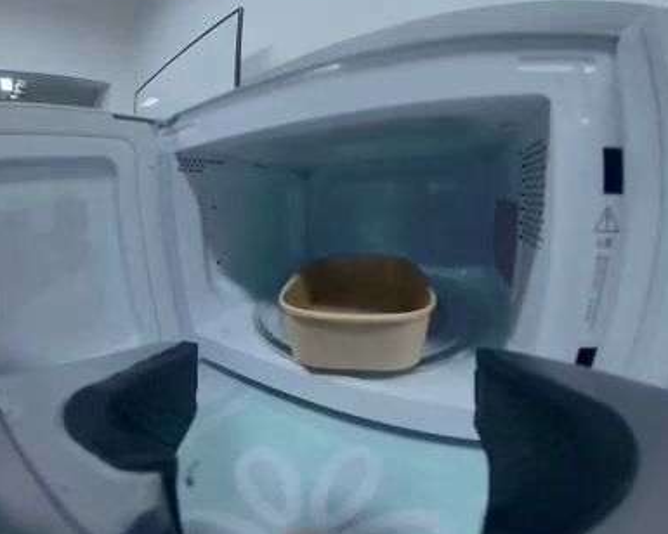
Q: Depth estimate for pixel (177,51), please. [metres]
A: About 1.222 m from the camera.
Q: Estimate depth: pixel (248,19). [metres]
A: Around 0.884 m.
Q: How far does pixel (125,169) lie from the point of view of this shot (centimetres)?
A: Roughly 17.2 cm.
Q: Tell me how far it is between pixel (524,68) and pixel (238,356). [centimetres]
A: I get 29.0 cm.
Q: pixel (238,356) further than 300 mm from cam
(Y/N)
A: N
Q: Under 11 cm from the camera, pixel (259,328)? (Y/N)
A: N
